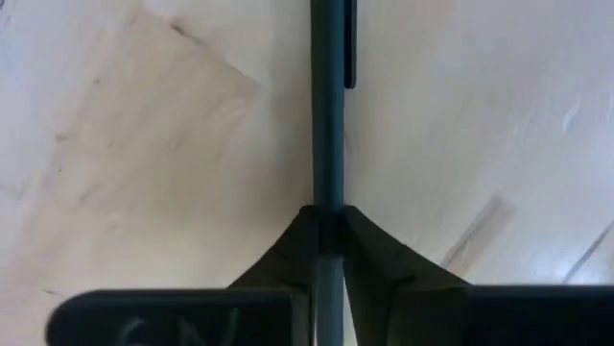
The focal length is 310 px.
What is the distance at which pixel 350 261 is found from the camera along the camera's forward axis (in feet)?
0.288

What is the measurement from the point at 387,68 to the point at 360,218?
0.046 m

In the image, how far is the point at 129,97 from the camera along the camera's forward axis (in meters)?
0.085

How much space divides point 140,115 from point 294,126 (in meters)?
0.043

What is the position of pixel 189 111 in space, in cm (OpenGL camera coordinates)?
(-3.3, 1.8, -8.8)

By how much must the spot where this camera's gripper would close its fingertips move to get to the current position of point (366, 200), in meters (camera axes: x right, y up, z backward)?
(0.010, 0.009, 0.002)

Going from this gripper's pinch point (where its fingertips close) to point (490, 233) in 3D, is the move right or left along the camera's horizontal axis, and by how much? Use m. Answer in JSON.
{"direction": "right", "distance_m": 0.056}

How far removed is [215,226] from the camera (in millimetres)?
99

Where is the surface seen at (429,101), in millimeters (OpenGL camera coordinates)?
(39, 23, -98)

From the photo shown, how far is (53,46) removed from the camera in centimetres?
8.0

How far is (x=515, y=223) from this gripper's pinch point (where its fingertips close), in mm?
64

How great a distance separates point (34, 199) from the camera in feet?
0.295

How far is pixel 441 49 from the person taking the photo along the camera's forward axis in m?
0.094

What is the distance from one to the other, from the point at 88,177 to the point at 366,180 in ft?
0.277

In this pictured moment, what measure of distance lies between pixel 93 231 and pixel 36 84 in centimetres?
4.3

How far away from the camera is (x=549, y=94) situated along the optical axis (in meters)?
0.098

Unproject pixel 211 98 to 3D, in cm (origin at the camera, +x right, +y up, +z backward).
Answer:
(-2.7, 2.1, -8.9)

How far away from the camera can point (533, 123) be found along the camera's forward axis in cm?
10.1

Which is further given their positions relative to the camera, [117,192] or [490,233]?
[490,233]

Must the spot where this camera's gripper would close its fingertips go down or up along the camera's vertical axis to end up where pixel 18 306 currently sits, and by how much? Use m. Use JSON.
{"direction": "down", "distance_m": 0.024}

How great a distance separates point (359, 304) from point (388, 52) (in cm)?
7.3

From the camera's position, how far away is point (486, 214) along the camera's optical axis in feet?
0.359

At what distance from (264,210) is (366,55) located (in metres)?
0.057
